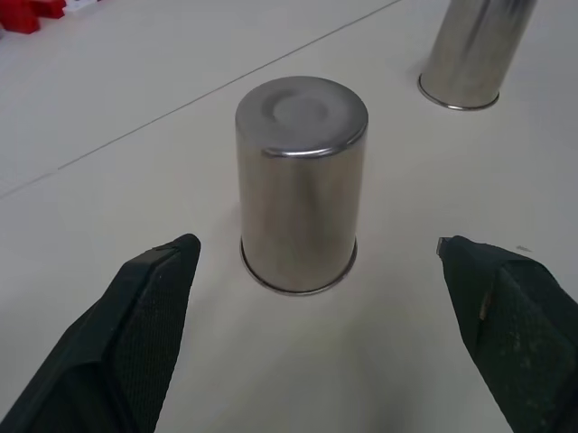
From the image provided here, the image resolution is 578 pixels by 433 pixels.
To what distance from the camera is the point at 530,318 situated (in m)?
0.063

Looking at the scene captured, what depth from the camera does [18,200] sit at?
207 millimetres

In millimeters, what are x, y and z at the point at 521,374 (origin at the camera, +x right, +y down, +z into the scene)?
(43, 29, 65)

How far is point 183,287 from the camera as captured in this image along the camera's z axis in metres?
0.089

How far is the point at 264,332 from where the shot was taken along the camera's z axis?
0.505 ft

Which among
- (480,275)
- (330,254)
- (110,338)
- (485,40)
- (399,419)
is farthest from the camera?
(485,40)

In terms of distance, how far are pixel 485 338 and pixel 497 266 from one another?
0.016 m

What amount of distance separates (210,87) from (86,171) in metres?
0.110

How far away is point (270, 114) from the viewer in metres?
0.129

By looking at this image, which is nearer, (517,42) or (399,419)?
(399,419)

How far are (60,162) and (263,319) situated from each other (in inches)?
6.73

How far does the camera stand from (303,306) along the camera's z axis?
6.39 inches

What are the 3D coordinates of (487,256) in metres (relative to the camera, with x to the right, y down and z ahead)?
(0.044, 0.009, 0.079)

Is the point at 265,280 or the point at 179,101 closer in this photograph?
the point at 265,280

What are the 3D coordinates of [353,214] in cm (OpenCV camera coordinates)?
(2.8, -0.2, 15.5)

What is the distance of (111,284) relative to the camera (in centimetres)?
7.0

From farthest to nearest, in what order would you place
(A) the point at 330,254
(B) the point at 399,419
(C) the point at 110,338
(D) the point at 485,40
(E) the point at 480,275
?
(D) the point at 485,40, (A) the point at 330,254, (B) the point at 399,419, (E) the point at 480,275, (C) the point at 110,338

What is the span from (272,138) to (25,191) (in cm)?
17.8

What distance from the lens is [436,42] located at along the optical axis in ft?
0.809

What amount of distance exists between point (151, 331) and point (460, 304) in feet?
0.235

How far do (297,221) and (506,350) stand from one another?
8.3 centimetres

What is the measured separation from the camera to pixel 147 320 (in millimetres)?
67
